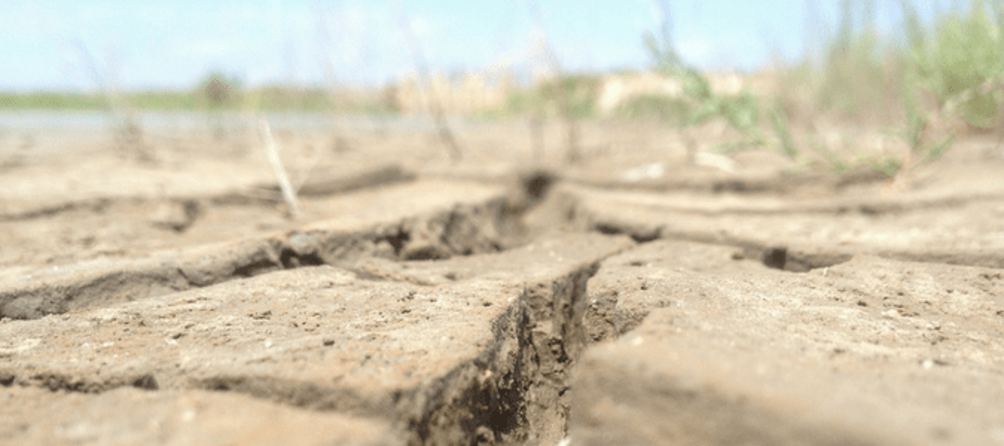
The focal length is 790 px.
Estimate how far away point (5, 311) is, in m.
0.445
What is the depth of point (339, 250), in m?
0.533
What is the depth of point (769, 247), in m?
0.526
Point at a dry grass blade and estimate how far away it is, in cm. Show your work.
Pixel: (280, 171)
Endpoints: (262, 119), (298, 217)
Span in the image = sqrt((298 - 262)^2 + (217 - 119)^2) = 104 px
Actual span: about 8.7 cm
Distance from the camera = focal length * actual span / span in the image = 790 * 8.7 / 104 = 66.1 cm
